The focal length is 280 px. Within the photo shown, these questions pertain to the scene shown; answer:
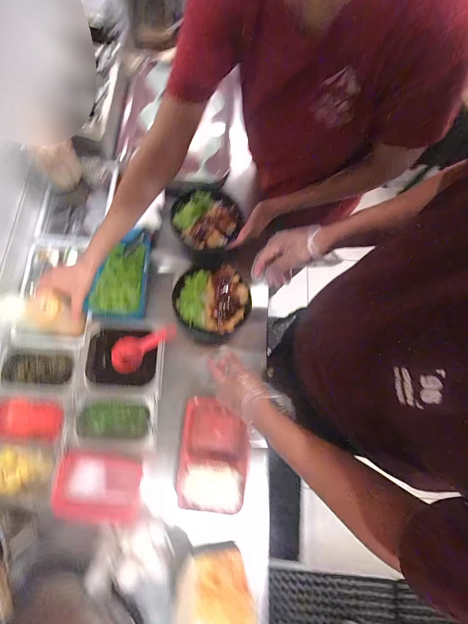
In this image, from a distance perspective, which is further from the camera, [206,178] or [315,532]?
[315,532]

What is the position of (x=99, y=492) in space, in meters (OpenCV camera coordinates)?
(-0.259, 0.343, 0.514)

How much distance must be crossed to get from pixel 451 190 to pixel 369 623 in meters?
1.795

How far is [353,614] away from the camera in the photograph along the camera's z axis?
1.330 metres

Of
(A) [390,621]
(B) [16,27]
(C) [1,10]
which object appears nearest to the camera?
(C) [1,10]

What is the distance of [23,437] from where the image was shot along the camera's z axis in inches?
20.82

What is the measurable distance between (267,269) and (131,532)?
58.4cm

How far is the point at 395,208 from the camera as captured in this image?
48.3 centimetres

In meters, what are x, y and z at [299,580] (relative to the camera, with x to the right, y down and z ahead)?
(0.283, 1.217, 1.338)

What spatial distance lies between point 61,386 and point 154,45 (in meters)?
1.223

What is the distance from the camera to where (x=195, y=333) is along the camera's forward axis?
25.44 inches

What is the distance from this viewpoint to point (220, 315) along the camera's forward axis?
65.4 centimetres

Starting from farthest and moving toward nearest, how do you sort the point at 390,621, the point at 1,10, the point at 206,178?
the point at 390,621
the point at 206,178
the point at 1,10

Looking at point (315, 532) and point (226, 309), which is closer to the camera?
point (226, 309)

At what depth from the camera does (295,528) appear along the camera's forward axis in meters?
1.421

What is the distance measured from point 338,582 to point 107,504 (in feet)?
4.607

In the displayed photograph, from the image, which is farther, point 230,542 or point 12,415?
point 230,542

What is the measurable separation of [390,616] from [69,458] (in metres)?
1.684

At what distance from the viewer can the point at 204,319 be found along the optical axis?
651mm

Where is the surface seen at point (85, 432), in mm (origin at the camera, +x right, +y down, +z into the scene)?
(-310, 248, 555)

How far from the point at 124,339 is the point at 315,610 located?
154.7 cm

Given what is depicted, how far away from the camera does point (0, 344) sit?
55.1 centimetres

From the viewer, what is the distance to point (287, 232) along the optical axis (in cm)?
52.6
